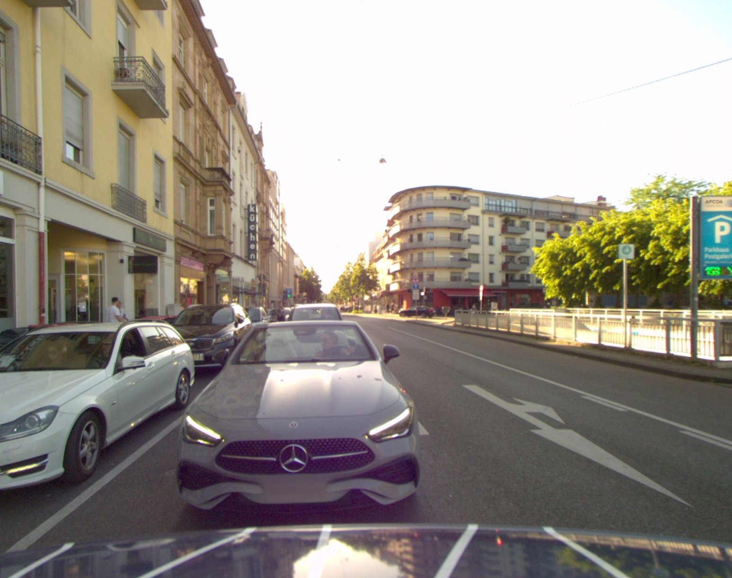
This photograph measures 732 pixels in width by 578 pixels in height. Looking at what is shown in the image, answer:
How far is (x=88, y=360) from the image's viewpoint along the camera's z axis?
19.7 feet

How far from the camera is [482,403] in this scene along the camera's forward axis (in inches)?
283

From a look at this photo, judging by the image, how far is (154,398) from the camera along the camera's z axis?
5.33m

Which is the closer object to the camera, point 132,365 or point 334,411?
point 334,411

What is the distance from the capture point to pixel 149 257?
1630cm

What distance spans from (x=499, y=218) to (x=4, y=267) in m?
66.3

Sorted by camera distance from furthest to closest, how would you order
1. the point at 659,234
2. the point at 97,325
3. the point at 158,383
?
the point at 659,234
the point at 97,325
the point at 158,383

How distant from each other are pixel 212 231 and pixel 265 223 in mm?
24366

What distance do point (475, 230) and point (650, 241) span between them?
124 ft

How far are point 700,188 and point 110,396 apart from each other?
2175 inches

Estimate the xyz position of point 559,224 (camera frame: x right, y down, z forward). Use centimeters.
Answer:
(3144, -1048, 7521)

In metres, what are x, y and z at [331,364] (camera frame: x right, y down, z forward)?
(-0.44, 0.92, 5.14)

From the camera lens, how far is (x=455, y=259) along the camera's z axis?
61.9 m

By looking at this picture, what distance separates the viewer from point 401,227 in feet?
210

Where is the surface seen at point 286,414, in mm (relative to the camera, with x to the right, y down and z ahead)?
(-607, 927, 3094)

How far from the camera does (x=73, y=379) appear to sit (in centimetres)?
441

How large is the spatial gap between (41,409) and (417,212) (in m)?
62.0

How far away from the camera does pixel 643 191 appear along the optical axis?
155 ft

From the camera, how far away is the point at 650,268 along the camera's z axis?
2826 cm

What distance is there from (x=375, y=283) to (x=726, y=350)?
70055mm

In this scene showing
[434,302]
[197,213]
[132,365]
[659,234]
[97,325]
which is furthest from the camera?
[434,302]

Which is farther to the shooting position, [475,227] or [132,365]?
[475,227]

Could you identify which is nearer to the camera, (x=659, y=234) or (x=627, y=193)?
(x=659, y=234)
